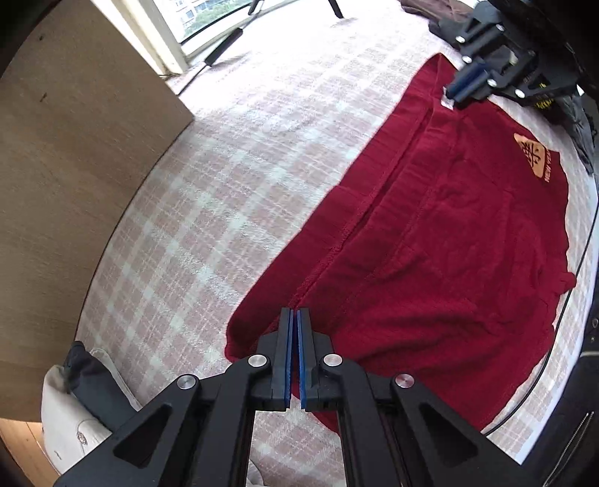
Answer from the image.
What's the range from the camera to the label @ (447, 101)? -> Around 190 millimetres.
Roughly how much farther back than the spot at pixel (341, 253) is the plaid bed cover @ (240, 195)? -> That's about 41 millimetres.
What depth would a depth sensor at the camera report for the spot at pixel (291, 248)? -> Somewhere near 192 millimetres.
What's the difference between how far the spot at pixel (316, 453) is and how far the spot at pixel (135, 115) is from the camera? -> 22 millimetres more distance.
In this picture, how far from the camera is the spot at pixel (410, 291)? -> That's 167 millimetres.
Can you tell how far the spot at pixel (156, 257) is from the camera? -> Around 215 millimetres.
